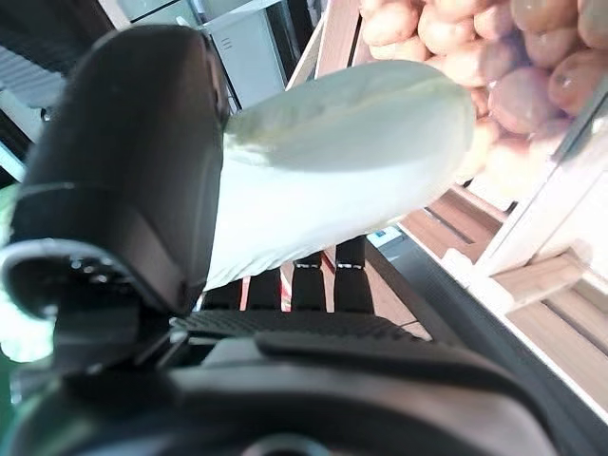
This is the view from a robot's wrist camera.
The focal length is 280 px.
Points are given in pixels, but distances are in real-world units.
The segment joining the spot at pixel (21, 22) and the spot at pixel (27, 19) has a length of 3 millimeters.
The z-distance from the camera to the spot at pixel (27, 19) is 117 millimeters.
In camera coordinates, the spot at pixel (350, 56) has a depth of 517 millimeters.
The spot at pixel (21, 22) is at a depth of 118 millimeters.
